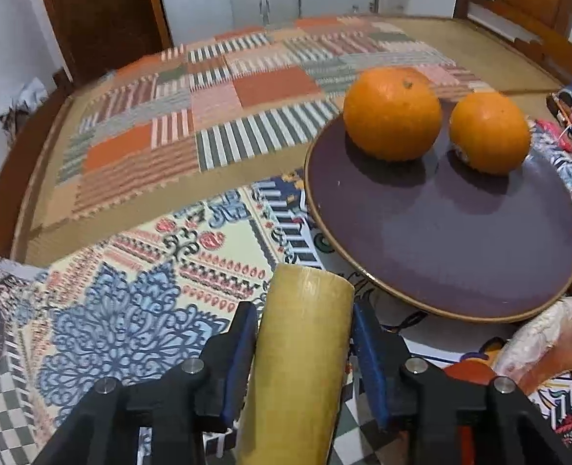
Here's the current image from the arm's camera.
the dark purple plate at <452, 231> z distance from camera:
16 cm.
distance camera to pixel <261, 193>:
21 cm.
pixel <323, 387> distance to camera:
10 cm.
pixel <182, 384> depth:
7 cm.
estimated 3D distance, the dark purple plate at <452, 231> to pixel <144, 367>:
20 cm.
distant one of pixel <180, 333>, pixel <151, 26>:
Pixel <151, 26>.
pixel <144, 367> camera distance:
14 cm.
